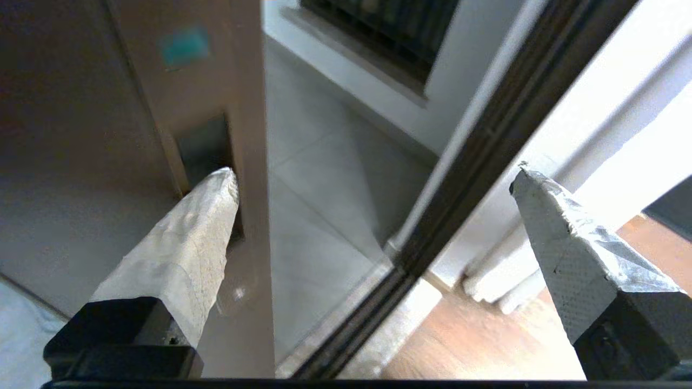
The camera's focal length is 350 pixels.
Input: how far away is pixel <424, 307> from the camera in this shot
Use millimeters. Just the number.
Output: 1204
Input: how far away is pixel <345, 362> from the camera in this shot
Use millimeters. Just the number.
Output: 1064
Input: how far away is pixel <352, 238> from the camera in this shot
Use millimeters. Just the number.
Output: 1349
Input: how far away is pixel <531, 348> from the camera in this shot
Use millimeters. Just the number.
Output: 1193
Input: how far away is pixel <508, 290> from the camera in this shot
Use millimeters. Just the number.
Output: 1136
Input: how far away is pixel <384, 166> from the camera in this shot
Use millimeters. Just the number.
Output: 1584
